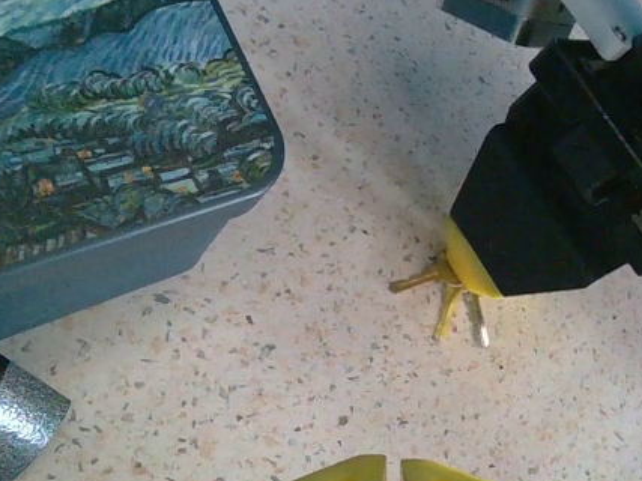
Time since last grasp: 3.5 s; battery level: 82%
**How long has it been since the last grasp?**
3.5 seconds

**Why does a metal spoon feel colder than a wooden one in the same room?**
Metal conducts heat away from your hand faster than wood does.

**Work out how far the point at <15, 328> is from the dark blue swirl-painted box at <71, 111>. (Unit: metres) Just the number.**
0.074

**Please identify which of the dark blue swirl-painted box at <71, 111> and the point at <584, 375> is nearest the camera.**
dark blue swirl-painted box at <71, 111>

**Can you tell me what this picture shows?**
A speckled pale surface holds a blue-grey box with a swirling painted landscape on its lid, next to a black object with a yellow rounded part and thin prongs, with yellow gripper tips at the bottom edge.

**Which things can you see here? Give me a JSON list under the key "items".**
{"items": ["box with a painted lid", "black object with a yellow rounded part and thin prongs", "shiny silver textured object", "grey metallic parts", "yellow gripper tips", "speckled surface"]}

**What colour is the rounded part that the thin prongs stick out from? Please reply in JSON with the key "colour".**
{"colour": "yellow"}

